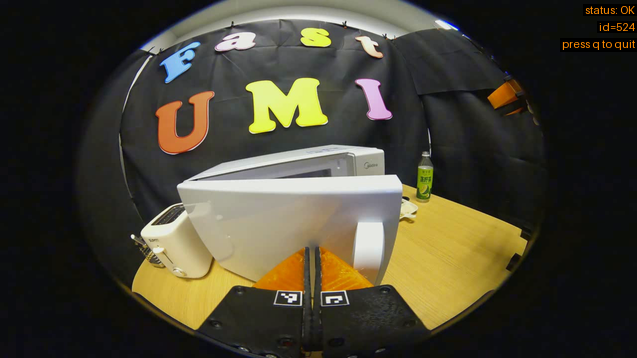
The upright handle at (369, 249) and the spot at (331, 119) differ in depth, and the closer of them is the upright handle at (369, 249).
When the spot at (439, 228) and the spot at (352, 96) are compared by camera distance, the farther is the spot at (352, 96).
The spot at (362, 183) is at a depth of 12.3 centimetres.
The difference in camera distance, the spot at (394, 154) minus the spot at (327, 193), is 69.6 centimetres.
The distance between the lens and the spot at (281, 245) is 16.3 centimetres.
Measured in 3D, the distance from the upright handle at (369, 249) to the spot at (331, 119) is 72.4 centimetres.
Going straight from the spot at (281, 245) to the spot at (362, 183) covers 11.7 centimetres.
